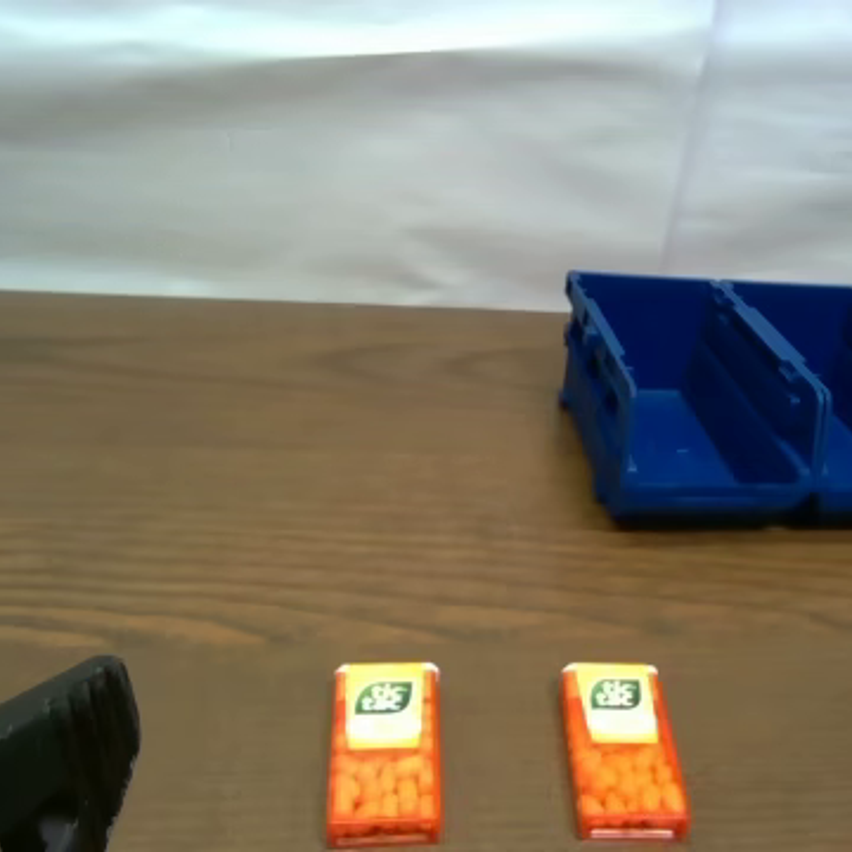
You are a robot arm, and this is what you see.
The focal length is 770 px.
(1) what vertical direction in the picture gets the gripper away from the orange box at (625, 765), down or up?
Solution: up
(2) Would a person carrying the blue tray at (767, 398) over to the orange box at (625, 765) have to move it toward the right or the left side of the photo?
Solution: left
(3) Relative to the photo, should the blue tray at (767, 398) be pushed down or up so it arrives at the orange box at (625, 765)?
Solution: down
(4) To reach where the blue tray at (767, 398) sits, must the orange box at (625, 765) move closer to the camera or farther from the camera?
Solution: farther
